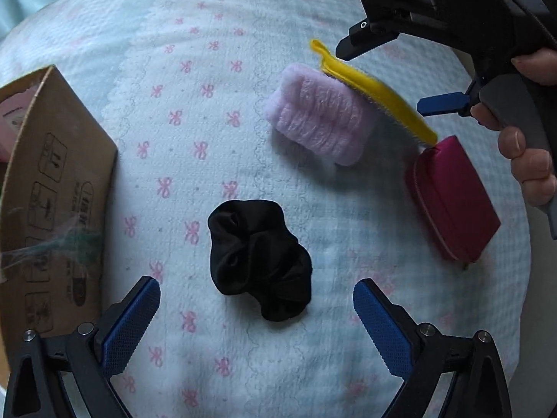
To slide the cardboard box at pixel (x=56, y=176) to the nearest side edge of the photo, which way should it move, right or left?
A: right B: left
B
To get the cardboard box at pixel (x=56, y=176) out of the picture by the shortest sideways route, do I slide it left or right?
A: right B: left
B
